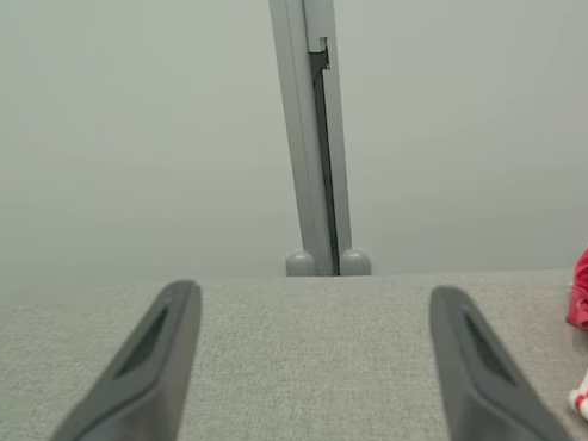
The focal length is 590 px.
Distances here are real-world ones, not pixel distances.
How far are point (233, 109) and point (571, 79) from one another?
373 millimetres

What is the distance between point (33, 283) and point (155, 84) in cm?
37.2

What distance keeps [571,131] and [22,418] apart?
59.2 cm

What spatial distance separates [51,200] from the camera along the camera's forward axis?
2.623 feet

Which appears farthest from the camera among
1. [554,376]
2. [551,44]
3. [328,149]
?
[328,149]

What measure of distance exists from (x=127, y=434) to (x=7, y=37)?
0.75m

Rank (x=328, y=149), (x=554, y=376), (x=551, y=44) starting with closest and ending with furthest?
(x=554, y=376) → (x=551, y=44) → (x=328, y=149)

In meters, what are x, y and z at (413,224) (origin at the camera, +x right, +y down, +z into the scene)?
(0.148, 0.005, 0.718)

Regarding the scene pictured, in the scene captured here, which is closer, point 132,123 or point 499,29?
point 499,29

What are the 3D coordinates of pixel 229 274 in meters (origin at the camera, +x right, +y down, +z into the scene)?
(-0.086, 0.074, 0.793)

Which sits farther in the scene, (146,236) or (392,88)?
(146,236)

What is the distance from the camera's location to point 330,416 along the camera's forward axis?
29.3cm

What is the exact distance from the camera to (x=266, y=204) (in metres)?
0.74

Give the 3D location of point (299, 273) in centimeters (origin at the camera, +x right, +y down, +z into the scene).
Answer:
(0.8, 7.0, 76.7)

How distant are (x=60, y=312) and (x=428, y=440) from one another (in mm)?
302

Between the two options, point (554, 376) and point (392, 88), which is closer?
point (554, 376)

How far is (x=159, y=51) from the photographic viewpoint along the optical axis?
685 mm

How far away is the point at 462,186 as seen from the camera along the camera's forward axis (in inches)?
27.00

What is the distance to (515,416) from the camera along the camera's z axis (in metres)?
0.08

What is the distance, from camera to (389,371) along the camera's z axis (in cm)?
32.2

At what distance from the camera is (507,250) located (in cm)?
70.8

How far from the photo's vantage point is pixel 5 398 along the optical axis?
1.117 feet

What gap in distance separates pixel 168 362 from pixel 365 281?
37.3 cm
